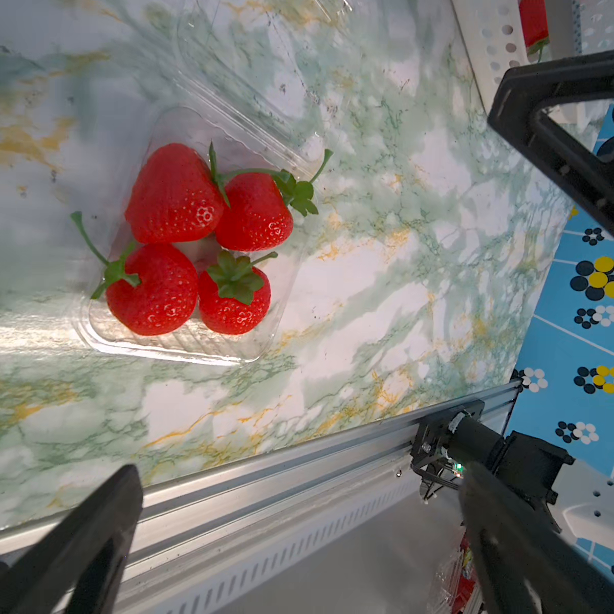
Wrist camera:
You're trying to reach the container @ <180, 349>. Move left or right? Easy: left.
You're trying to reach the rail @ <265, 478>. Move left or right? Easy: left.
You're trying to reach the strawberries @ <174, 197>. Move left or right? Easy: left.
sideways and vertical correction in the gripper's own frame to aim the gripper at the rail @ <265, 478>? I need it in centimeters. It's 2.3 cm left and 16.8 cm down.
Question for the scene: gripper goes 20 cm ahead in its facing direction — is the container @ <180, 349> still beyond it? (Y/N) N.
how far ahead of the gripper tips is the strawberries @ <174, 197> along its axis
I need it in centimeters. Roughly 8.8 cm.
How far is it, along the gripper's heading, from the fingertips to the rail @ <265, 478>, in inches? Roughly 4.9 in.
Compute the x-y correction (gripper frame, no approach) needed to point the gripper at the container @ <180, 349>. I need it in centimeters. You'd move 6.6 cm left and 3.1 cm down.
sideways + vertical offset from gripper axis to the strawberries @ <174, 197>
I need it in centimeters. Move 5.2 cm left and 5.4 cm up.
